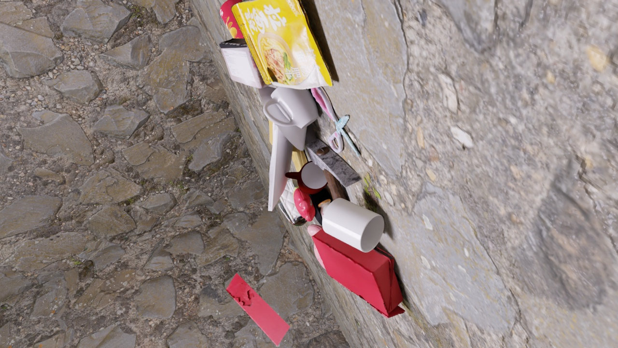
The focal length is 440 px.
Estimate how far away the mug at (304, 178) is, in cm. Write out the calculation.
Edges: (288, 172), (314, 194)
Real span ≈ 8.3 cm
Span in the image = √((314 − 288)² + (194 − 172)²) = 34 px
Depth = focal length × real span / span in the image = 440 × 8.3 / 34 = 107.4 cm
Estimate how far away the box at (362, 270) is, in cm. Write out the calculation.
Edges: (307, 228), (402, 297)
Real span ≈ 27.8 cm
Span in the image = √((402 − 307)² + (297 − 228)²) = 117 px
Depth = focal length × real span / span in the image = 440 × 27.8 / 117 = 104.5 cm
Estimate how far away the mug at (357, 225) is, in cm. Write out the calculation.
Edges: (321, 210), (380, 238)
Real span ≈ 12.4 cm
Span in the image = √((380 − 321)² + (238 − 210)²) = 65 px
Depth = focal length × real span / span in the image = 440 × 12.4 / 65 = 83.9 cm
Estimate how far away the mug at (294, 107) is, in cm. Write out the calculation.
Edges: (263, 109), (317, 109)
Real span ≈ 11.0 cm
Span in the image = 317 − 263 = 54 px
Depth = focal length × real span / span in the image = 440 × 11.0 / 54 = 89.6 cm
